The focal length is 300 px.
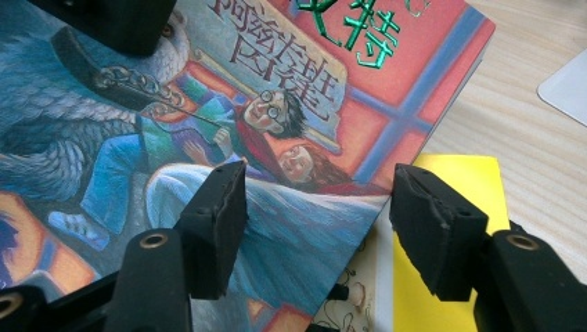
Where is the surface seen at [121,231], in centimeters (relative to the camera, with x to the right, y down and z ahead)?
(-5.3, 2.0, 9.2)

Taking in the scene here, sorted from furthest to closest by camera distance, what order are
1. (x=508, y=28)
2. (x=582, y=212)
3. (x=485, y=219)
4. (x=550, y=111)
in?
(x=508, y=28)
(x=550, y=111)
(x=582, y=212)
(x=485, y=219)

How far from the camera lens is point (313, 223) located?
3.51 inches

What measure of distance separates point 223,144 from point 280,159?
1.05 inches

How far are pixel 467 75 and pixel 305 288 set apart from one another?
93 mm

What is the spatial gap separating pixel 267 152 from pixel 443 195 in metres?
0.05

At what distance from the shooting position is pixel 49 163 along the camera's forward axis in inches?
3.62

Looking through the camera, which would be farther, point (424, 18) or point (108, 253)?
point (424, 18)

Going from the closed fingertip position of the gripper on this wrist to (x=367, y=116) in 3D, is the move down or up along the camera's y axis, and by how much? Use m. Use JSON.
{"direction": "up", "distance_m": 0.023}

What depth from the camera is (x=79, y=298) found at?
0.06 m

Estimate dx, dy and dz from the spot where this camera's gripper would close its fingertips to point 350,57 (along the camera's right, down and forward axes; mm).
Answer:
(14, -50, 7)

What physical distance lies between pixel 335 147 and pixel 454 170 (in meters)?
0.05

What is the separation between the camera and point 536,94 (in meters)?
0.19

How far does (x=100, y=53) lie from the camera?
10.2 centimetres

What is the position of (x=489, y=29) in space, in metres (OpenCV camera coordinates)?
(0.072, -0.050, 0.110)

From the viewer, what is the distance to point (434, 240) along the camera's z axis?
0.221 feet

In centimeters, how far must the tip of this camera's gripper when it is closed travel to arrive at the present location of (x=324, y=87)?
3.7

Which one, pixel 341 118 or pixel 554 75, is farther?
pixel 554 75

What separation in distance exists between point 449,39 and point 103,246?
0.14 meters

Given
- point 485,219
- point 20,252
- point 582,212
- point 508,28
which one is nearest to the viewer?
point 485,219

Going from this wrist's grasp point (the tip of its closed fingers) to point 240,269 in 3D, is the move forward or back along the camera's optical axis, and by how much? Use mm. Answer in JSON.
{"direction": "back", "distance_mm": 26}

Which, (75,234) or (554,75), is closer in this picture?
(75,234)

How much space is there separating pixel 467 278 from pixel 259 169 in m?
0.06

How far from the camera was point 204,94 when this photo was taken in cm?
11.4

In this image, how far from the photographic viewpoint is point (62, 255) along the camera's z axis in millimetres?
89

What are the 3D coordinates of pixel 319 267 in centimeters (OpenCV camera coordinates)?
(0.7, 2.9, 8.5)

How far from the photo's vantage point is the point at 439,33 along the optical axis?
0.356 ft
